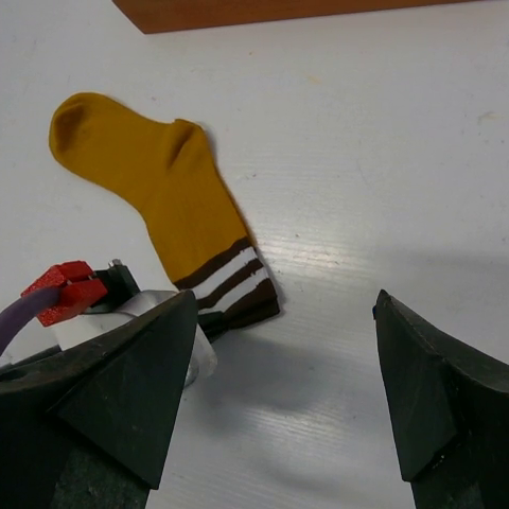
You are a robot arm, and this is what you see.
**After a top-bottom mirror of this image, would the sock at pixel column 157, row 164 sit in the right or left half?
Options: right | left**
left

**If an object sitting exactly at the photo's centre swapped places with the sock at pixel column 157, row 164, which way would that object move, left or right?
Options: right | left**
left

